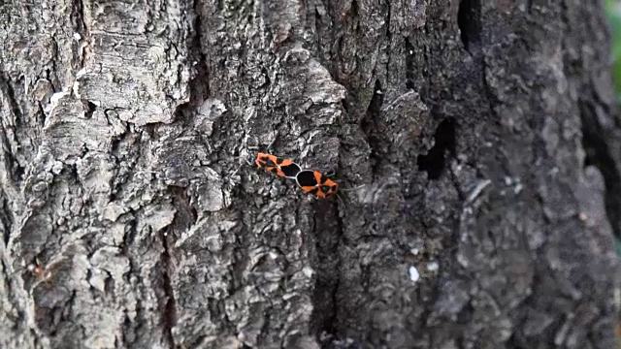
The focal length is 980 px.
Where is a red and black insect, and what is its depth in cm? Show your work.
Position in the image: (277, 165)
Endpoints: (254, 157), (299, 172)
Apparent span = sqrt((299 - 254)^2 + (172 - 157)^2) = 47 px
True span ≈ 1.1 cm
Depth = focal length * true span / apparent span = 980 * 1.1 / 47 = 22.9 cm
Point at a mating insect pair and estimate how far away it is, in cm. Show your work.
Position in the image: (298, 174)
Endpoints: (255, 156), (336, 191)
Apparent span = sqrt((336 - 255)^2 + (191 - 156)^2) = 88 px
True span ≈ 2.1 cm
Depth = focal length * true span / apparent span = 980 * 2.1 / 88 = 23.4 cm
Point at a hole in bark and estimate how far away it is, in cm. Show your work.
Position in the image: (439, 149)
Endpoints: (429, 178), (452, 118)
Apparent span = sqrt((452 - 429)^2 + (178 - 118)^2) = 64 px
True span ≈ 1.7 cm
Depth = focal length * true span / apparent span = 980 * 1.7 / 64 = 26.0 cm
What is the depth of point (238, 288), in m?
0.247
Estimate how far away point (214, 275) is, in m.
0.245
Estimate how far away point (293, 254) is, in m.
0.244
